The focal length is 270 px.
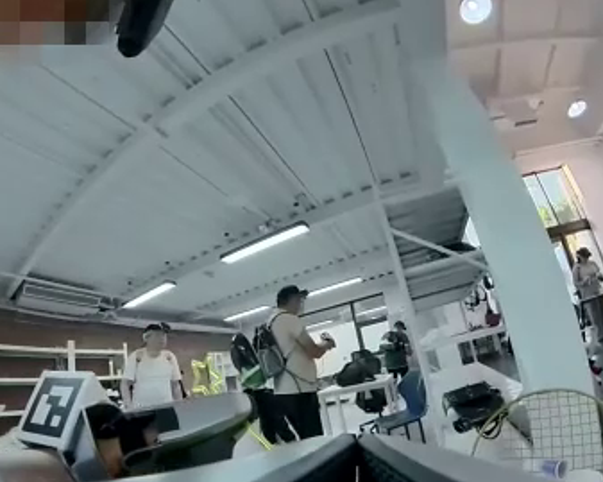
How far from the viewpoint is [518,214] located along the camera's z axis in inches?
36.66

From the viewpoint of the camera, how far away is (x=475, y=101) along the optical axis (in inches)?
46.62

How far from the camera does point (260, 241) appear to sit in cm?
304.5

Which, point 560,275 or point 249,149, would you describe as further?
point 249,149

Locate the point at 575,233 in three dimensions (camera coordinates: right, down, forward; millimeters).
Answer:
(6114, -535, 4355)

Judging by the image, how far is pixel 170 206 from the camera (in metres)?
2.855

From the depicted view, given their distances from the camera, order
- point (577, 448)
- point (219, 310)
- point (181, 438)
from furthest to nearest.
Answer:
1. point (219, 310)
2. point (577, 448)
3. point (181, 438)

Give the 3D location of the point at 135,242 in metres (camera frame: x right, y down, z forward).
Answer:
(-2.078, -0.047, 3.302)

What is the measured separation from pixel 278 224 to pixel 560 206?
6.371 m

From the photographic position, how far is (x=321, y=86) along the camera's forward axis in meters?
1.907

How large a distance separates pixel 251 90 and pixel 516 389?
2554 millimetres

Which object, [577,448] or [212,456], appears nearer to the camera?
[212,456]

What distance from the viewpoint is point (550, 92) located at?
4168 mm

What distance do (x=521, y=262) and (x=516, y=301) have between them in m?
0.168

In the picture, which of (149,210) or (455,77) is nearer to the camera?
(455,77)

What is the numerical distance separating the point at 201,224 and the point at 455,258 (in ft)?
9.286

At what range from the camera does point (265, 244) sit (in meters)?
3.106

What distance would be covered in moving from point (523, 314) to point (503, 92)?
6015 millimetres

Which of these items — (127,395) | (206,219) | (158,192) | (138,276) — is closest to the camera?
(127,395)

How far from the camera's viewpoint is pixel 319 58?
170.1 centimetres

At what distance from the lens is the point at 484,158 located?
3.563 feet

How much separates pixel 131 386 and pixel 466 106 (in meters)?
3.172

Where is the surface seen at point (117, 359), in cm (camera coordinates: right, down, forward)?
(-317.5, 177.8, 398.7)
